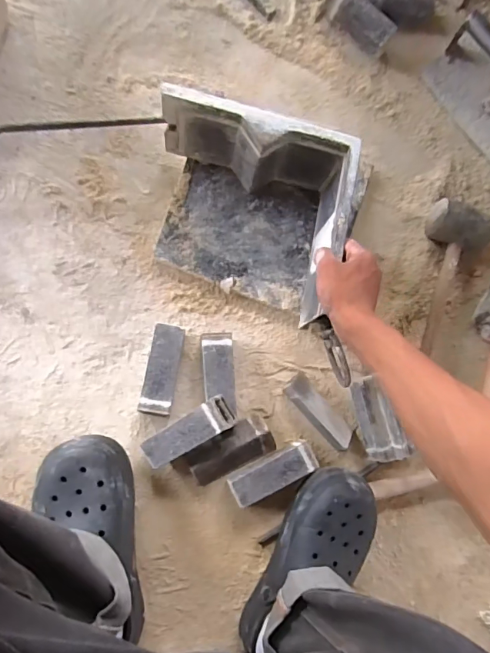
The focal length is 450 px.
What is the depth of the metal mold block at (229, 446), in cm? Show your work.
Edge pixels: (179, 471), (267, 425)
Actual size ≈ 13.2 cm
Size in the image = sqrt((267 - 179)^2 + (471 - 425)^2) = 99 px
Depth = focal length * actual size / size in the image = 450 * 13.2 / 99 = 60.0 cm
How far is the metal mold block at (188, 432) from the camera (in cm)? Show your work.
Edge pixels: (146, 458), (228, 407)
Actual size ≈ 11.7 cm
Size in the image = sqrt((228 - 146)^2 + (458 - 407)^2) = 97 px
Depth = focal length * actual size / size in the image = 450 * 11.7 / 97 = 54.3 cm
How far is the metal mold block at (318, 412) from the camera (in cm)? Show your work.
Edge pixels: (291, 379), (349, 447)
Actual size ≈ 12.2 cm
Size in the image = sqrt((349 - 291)^2 + (447 - 379)^2) = 89 px
Depth = focal length * actual size / size in the image = 450 * 12.2 / 89 = 61.7 cm
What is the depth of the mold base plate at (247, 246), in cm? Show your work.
Edge pixels: (162, 225), (309, 263)
Actual size ≈ 21.4 cm
Size in the image = sqrt((309 - 162)^2 + (263 - 225)^2) = 152 px
Depth = focal length * actual size / size in the image = 450 * 21.4 / 152 = 63.4 cm
